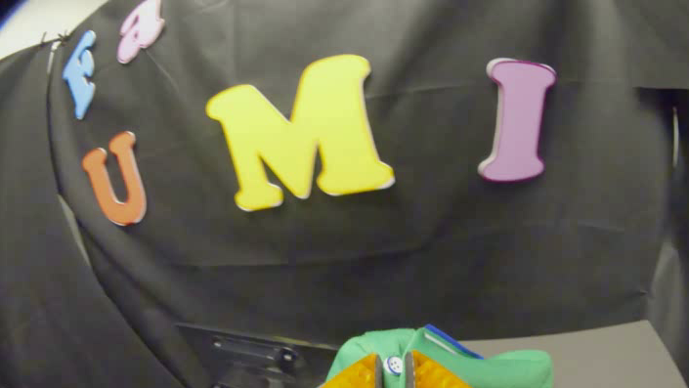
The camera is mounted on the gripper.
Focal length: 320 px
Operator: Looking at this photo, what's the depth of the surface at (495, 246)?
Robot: 611 millimeters
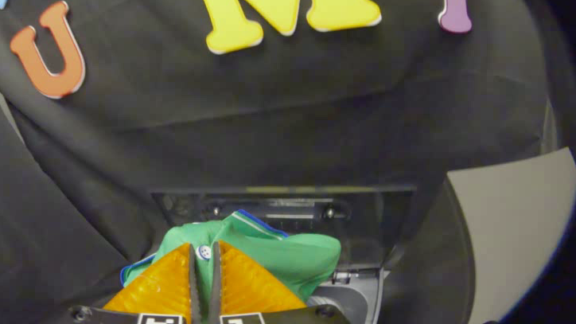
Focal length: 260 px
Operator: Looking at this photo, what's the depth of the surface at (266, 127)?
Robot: 604 millimeters
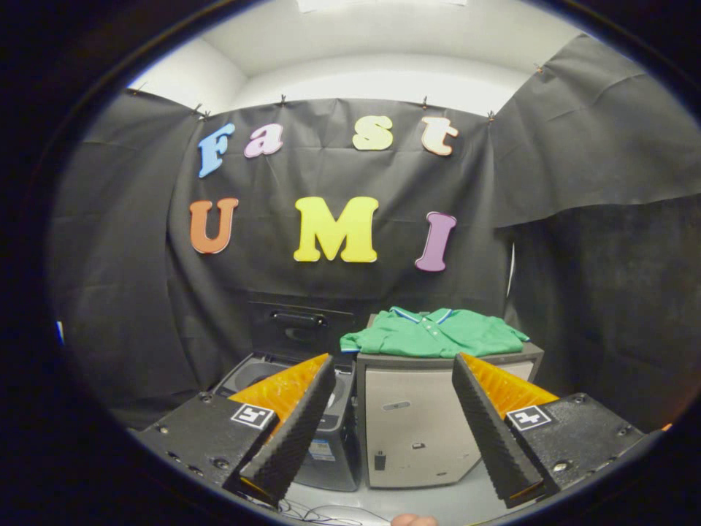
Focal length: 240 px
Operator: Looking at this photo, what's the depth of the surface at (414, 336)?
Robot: 471 millimeters
